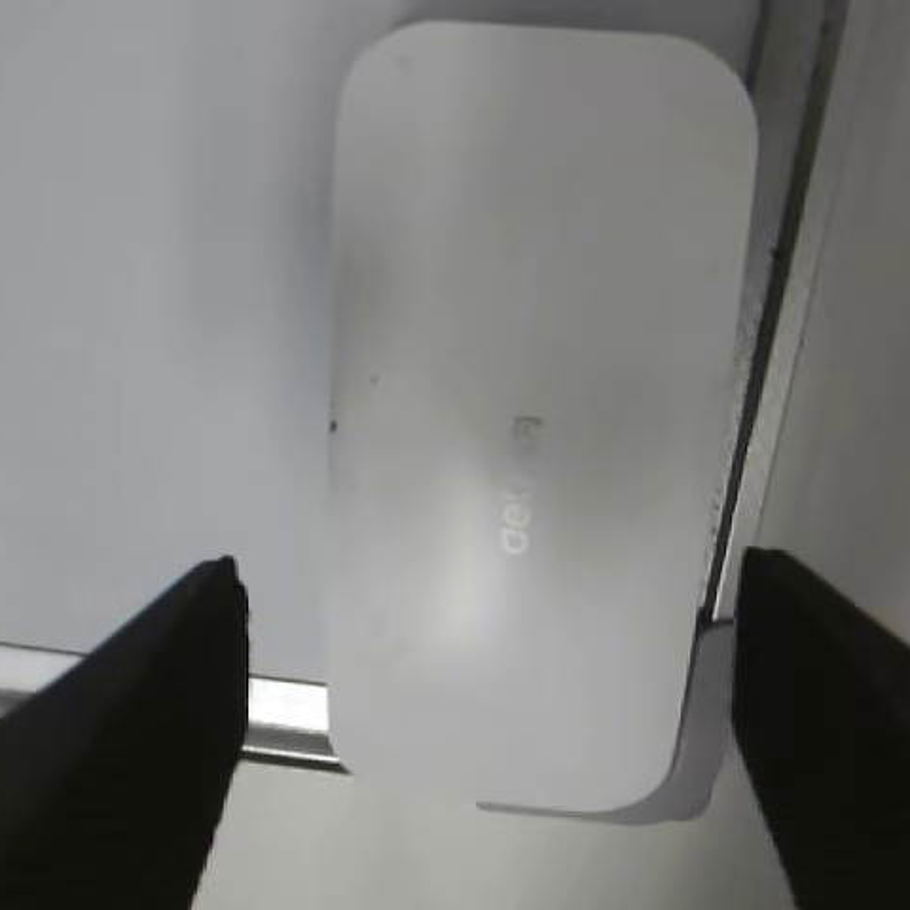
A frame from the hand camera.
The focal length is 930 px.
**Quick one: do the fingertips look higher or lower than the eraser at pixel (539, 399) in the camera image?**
lower

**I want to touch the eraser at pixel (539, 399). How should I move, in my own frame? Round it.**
1 cm to the right, 1 cm up and 4 cm forward

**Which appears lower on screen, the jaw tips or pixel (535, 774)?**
pixel (535, 774)

